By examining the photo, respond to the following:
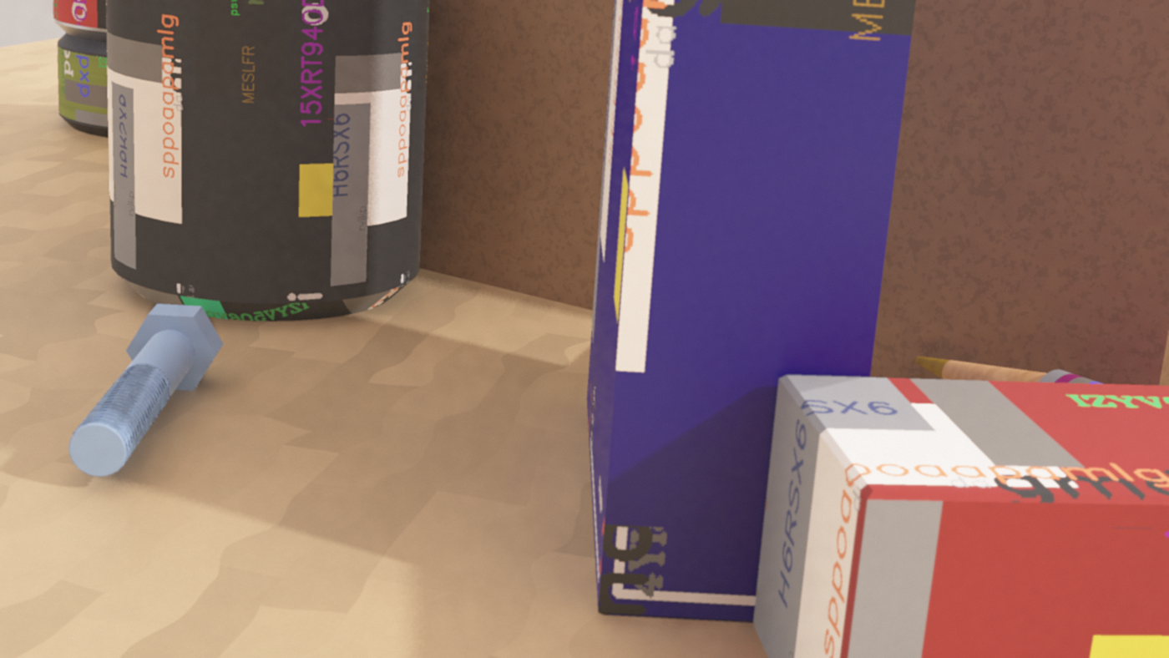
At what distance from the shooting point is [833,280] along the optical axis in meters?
0.222

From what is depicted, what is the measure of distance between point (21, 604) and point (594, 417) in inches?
4.16

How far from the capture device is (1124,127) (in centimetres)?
31.8

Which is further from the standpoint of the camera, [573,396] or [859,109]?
[573,396]

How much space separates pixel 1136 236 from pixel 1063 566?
151 mm

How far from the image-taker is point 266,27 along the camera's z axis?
348 millimetres

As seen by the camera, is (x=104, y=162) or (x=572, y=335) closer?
(x=572, y=335)

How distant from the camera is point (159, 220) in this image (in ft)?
1.195

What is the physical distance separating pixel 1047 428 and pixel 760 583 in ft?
0.159

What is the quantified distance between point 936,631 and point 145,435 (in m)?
0.165

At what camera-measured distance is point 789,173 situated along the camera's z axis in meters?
0.218

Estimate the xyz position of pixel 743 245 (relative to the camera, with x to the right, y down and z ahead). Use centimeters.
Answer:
(2.2, -1.2, 22.1)

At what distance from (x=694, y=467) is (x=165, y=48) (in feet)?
0.601

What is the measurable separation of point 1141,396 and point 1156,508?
42 mm

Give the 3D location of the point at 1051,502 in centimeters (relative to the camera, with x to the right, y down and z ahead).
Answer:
(5.5, 2.0, 18.6)

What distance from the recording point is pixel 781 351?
22.5 cm

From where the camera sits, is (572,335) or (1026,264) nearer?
(1026,264)

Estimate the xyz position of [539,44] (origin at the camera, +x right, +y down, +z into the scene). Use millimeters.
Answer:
(-11, -71, 394)

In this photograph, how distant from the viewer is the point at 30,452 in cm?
28.5

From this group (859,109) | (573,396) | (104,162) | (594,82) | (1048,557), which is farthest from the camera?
(104,162)

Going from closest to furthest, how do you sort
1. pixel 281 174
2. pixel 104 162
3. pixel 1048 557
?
pixel 1048 557
pixel 281 174
pixel 104 162

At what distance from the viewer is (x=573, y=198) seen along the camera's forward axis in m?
0.397

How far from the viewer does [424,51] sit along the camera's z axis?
0.382 m
